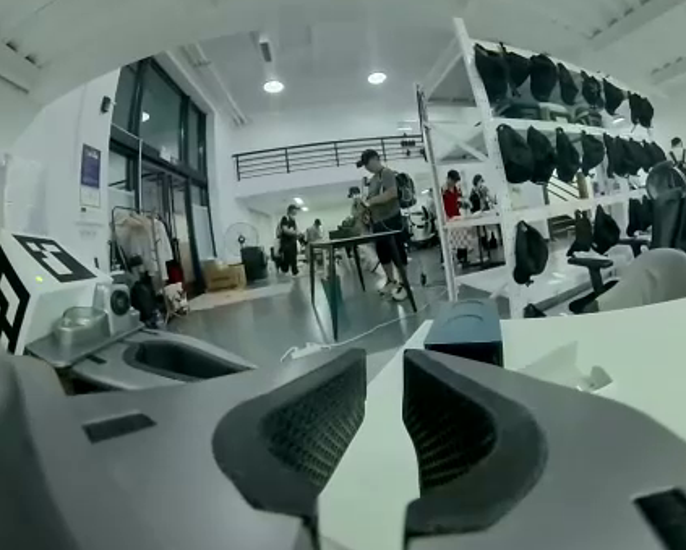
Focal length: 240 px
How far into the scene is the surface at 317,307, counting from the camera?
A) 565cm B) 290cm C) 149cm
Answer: B
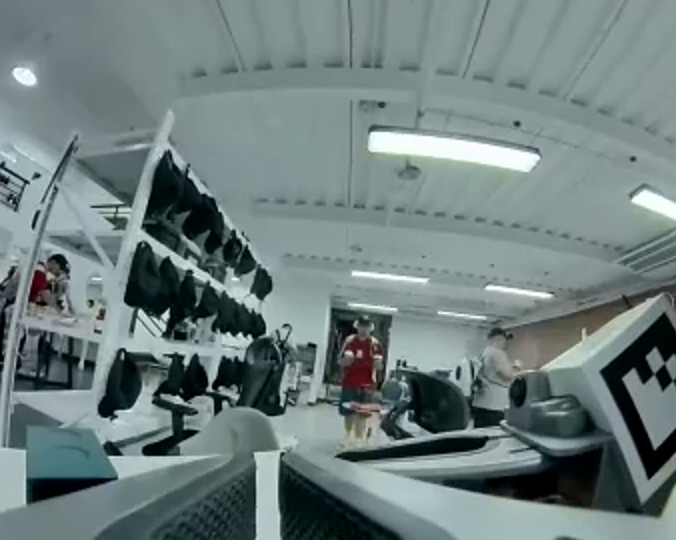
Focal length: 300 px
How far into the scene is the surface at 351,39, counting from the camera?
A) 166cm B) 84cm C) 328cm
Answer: A
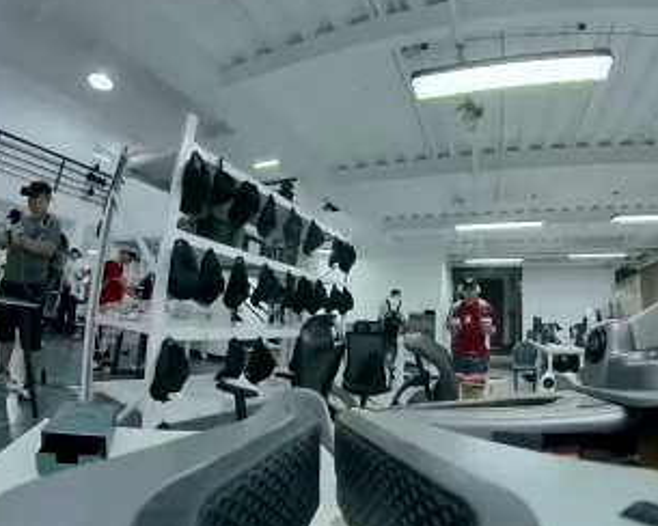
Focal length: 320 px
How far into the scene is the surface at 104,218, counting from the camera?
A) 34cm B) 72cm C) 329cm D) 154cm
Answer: D
